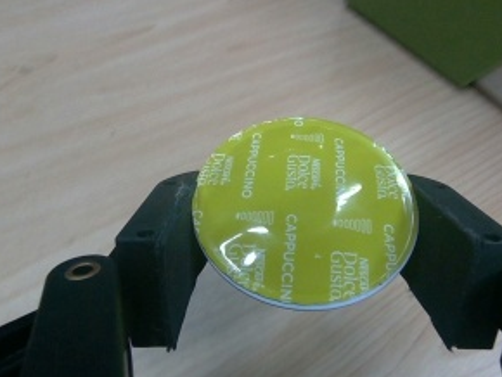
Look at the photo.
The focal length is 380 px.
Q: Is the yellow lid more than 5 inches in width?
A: no
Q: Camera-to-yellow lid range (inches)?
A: 3.5 inches
